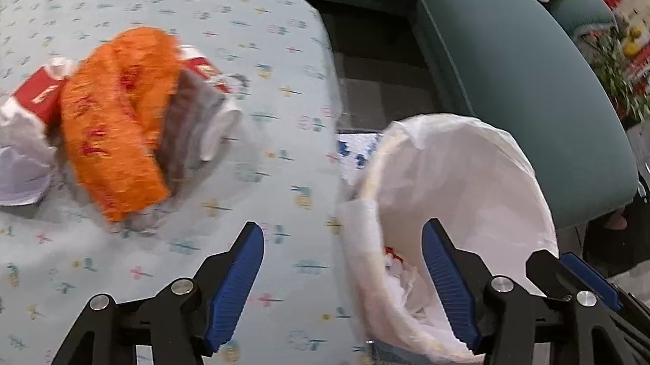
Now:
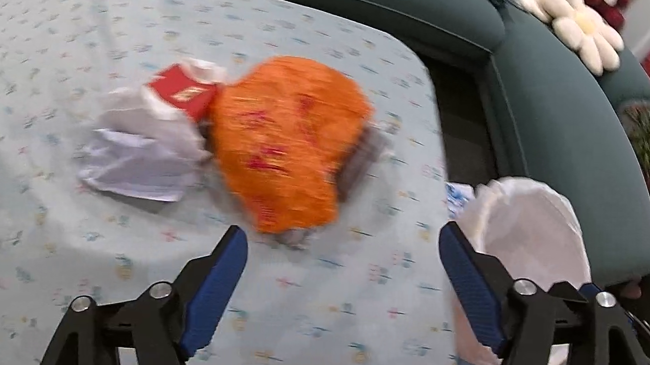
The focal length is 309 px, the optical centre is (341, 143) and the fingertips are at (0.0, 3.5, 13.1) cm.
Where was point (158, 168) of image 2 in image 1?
[20, 173]
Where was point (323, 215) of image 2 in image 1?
[146, 193]
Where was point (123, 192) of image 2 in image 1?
[5, 203]
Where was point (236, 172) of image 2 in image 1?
[79, 162]
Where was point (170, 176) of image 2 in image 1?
[36, 179]
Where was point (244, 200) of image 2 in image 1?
[91, 190]
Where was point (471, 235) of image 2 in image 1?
[362, 195]
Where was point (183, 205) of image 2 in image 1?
[49, 205]
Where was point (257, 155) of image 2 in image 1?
[85, 140]
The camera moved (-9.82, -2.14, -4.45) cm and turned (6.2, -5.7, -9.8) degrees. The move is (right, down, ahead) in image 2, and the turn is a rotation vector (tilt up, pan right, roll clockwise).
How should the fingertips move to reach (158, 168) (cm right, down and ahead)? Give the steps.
Same point in image 1: (20, 173)
Lens distortion: too large to triangulate
Depth by eye: about 19.6 cm
Right of the camera: about -13.3 cm
Down from the camera: about 1.8 cm
From the fingertips = (right, down, depth) - fingertips = (-13.3, 1.8, 19.6) - (0.0, 3.5, 13.1) = (-13.3, -1.7, 6.5) cm
Between the fingers? no
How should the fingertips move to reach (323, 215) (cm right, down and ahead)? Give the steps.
Same point in image 1: (146, 193)
Lens distortion: too large to triangulate
Depth by eye: about 22.2 cm
Right of the camera = (x - centre x) * depth / focal length = (323 - 341) * 22.2 / 309 = -1.3 cm
Down from the camera = (y - centre y) * depth / focal length = (215 - 143) * 22.2 / 309 = 5.2 cm
From the fingertips = (right, down, depth) - fingertips = (-1.3, 5.2, 22.2) - (0.0, 3.5, 13.1) = (-1.3, 1.7, 9.1) cm
Between the fingers? no
